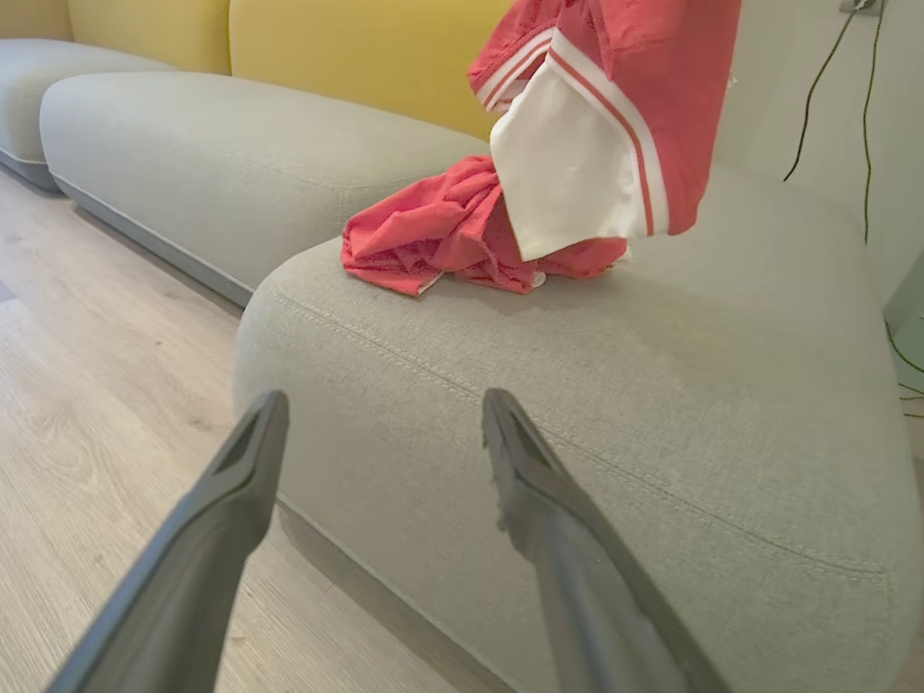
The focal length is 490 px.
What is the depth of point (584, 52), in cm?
29.1
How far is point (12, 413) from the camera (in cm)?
73.5
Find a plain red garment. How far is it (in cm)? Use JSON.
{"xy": [434, 232], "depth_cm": 37.9}
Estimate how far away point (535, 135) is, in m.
0.323
